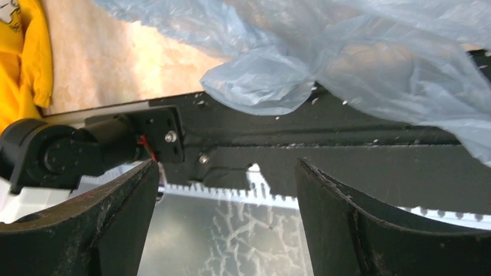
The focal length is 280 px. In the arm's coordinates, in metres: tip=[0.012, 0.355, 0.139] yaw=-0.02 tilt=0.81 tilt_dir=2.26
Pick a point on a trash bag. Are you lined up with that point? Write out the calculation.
Trash bag: pixel (360, 30)
Where the gripper would land if it went straight down: (309, 116)
Gap right in the image ~ 0.034 m
Gap up in the image ~ 0.073 m
Image right, in the arm's axes = (cos(yaw), sin(yaw)) = (cos(-0.02), sin(-0.02)) = (1.000, -0.020)
Image up, in the arm's axes = (-sin(yaw), cos(yaw)) = (0.020, 1.000)
Move = gap right * image right + gap up * image up = 0.034 * (1.000, -0.020) + 0.073 * (0.020, 1.000) = (0.035, 0.072) m
Goal = tip + move = (0.012, 0.355) + (0.035, 0.072) = (0.047, 0.427) m
Length of the move = sqrt(0.035**2 + 0.072**2) = 0.080 m
Lined up (within 0.02 m)? 0.080 >= 0.02, so no
